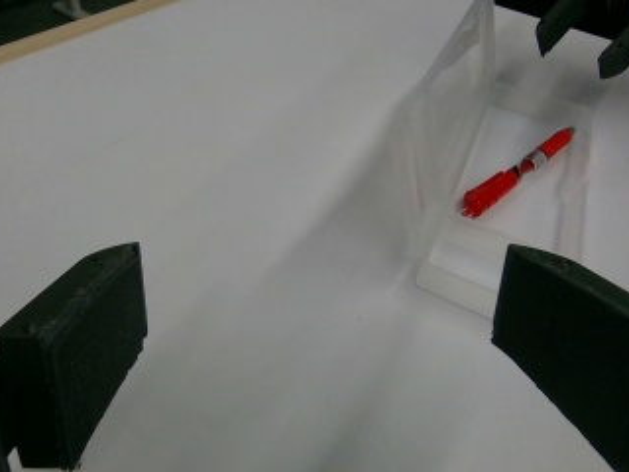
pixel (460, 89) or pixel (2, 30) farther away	Pixel (2, 30)
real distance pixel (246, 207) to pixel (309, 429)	132 millimetres
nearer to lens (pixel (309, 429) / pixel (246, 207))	Pixel (309, 429)
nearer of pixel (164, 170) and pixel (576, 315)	Pixel (576, 315)
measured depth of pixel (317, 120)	324 millimetres
